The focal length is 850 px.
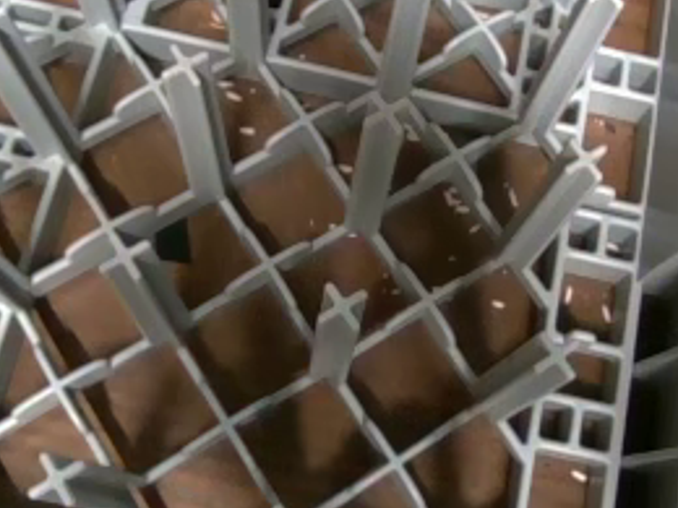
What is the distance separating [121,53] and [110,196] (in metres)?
0.06

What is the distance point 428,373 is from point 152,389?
0.09 metres

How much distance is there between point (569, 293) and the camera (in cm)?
29.6

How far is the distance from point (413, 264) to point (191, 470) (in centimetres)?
10.3

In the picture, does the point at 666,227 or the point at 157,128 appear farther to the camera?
the point at 157,128

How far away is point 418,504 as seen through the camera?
0.882ft

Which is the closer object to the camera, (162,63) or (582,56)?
(582,56)

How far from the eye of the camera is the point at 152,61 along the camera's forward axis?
320 mm

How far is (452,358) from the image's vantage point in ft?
0.93

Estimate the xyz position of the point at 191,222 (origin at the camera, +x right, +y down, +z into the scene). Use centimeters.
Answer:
(-5.1, -1.1, 30.2)

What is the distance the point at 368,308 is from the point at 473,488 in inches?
2.74

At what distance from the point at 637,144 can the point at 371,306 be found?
120mm

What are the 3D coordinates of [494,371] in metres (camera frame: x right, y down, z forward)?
(0.051, 0.039, 0.276)

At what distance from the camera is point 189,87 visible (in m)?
0.22

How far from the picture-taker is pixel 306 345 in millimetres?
288

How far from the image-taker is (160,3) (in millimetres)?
321

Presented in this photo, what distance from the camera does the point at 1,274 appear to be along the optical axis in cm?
26.3

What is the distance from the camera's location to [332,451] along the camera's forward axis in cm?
27.8

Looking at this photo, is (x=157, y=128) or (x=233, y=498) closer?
(x=233, y=498)

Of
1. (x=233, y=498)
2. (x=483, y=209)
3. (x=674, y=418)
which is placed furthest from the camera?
(x=483, y=209)

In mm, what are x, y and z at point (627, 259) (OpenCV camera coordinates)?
(103, 2, 298)

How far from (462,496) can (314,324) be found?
0.249ft

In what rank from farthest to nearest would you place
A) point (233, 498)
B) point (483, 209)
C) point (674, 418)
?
point (483, 209) > point (233, 498) > point (674, 418)
